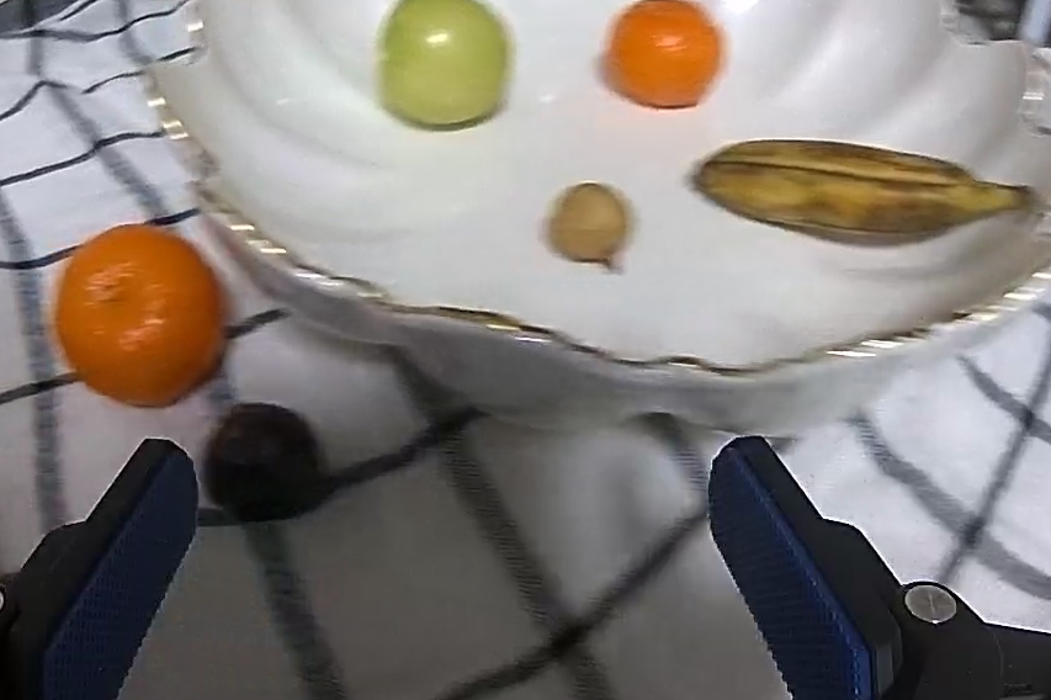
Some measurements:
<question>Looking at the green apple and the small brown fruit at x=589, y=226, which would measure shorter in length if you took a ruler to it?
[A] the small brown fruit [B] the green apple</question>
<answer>[A]</answer>
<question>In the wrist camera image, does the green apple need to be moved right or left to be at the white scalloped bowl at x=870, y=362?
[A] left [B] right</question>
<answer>[B]</answer>
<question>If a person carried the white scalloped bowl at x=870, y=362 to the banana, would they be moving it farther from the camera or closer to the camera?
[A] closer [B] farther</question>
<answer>[B]</answer>
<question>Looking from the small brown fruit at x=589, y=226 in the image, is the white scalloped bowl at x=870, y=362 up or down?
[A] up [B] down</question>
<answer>[B]</answer>
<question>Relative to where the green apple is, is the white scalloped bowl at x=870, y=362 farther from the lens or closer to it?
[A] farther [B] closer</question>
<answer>[B]</answer>
